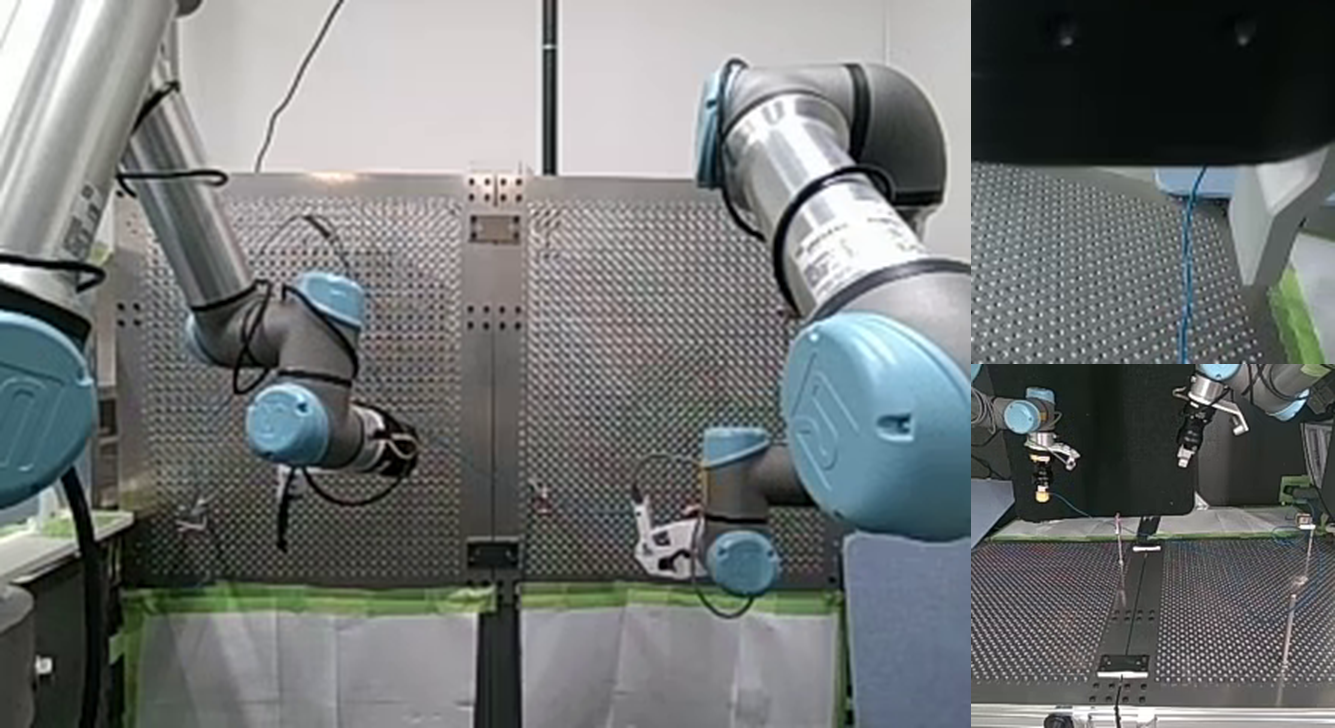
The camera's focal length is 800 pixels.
Given 1700 millimetres, is the spot at pixel (1283,296) nearer the camera than that? Reply YES or NO.
YES
Tell me how far into the scene the spot at pixel (1075,322) sits, measured from the camera. (Unit: mm)
736 millimetres
Out of the spot at pixel (1035,357) and the spot at pixel (1223,333), which is closer in?
the spot at pixel (1035,357)
Depth to the spot at pixel (1199,360), please. (Unit: mm)
752 millimetres
Is the spot at pixel (1141,307) more distant from the camera than 400 millimetres? Reply YES or NO.
YES
Could you check if the spot at pixel (1033,280) is closer to the camera than 500 millimetres? Reply YES or NO.
NO
